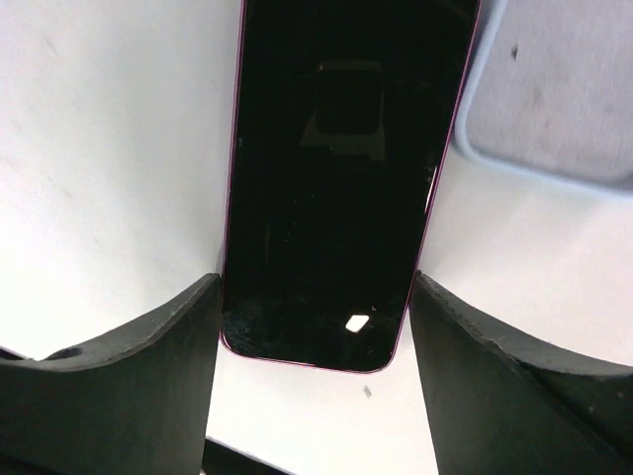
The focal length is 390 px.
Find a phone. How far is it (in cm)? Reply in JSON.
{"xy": [350, 83], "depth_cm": 12.0}
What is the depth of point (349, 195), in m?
0.131
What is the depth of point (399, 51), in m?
0.116
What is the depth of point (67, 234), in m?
0.148
